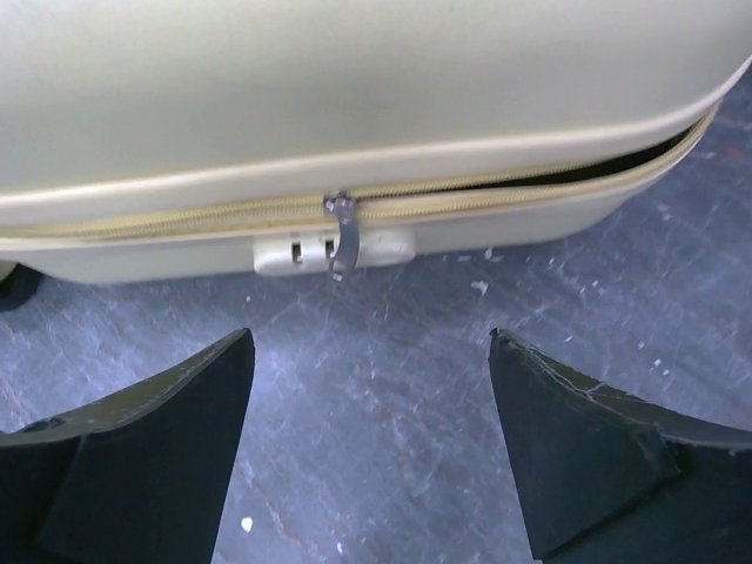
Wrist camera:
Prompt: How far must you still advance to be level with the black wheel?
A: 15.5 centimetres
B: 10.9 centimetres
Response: B

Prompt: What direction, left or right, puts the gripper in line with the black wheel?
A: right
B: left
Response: B

